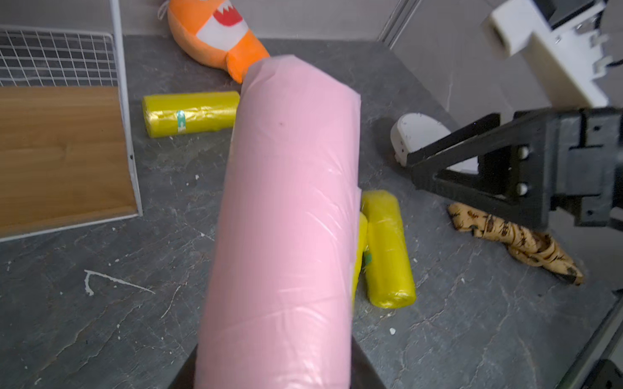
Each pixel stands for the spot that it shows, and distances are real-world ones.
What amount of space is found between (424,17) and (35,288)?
3.027ft

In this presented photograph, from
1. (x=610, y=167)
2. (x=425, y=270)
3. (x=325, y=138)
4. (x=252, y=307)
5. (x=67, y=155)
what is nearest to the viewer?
(x=252, y=307)

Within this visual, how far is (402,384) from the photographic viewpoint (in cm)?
32.8

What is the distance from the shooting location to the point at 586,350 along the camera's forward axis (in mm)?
475

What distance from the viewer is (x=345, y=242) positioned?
0.09 m

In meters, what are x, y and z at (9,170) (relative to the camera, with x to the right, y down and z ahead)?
(-0.312, -0.024, 0.253)

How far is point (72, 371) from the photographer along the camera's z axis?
0.21 meters

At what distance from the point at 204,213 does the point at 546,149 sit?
1.017ft

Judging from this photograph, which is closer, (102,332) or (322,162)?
(322,162)

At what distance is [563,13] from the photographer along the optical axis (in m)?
0.20

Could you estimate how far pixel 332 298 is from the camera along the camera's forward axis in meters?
0.07

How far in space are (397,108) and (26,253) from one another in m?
0.65

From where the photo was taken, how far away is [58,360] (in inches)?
8.24

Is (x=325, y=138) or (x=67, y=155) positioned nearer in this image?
(x=325, y=138)

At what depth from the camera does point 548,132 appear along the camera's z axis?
187mm

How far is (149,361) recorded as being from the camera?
236 mm

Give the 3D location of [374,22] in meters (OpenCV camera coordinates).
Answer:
(0.160, -0.429, 0.782)

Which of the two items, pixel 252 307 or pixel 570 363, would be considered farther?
pixel 570 363

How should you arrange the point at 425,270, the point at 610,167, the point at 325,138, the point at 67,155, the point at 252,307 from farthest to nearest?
the point at 425,270 > the point at 67,155 > the point at 610,167 > the point at 325,138 > the point at 252,307

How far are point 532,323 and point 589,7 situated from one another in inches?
16.30

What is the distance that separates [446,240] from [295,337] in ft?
1.54

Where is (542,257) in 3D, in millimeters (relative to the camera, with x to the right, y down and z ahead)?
(359, 93, 500)

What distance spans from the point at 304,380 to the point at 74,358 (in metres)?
0.27
